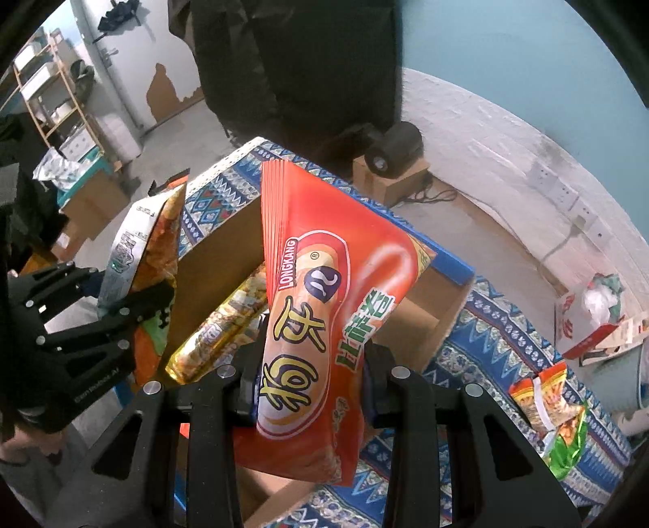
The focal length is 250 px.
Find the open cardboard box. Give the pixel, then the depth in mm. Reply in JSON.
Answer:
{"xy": [422, 325], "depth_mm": 268}

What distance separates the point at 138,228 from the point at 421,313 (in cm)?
29.2

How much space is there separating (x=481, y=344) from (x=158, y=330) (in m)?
0.318

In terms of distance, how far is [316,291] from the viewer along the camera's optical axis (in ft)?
0.285

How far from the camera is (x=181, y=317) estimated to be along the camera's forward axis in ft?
0.860

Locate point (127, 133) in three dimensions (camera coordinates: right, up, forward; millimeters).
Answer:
(-1387, 966, 1294)

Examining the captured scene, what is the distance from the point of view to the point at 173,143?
4.779 feet

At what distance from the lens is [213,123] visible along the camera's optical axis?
1.480 metres

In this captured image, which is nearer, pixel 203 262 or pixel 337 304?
pixel 337 304

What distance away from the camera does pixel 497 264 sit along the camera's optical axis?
674 millimetres

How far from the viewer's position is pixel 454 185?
0.792m

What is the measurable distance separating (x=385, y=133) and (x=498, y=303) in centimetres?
69.8

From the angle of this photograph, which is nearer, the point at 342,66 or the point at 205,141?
the point at 342,66

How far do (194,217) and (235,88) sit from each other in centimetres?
39.5

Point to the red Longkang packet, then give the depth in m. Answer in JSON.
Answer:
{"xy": [321, 325], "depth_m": 0.082}

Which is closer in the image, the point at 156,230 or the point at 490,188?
the point at 156,230

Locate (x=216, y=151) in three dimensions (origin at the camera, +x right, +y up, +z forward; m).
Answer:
(-0.550, 0.631, 1.247)

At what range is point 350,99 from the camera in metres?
0.623

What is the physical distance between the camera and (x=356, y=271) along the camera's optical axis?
96 mm
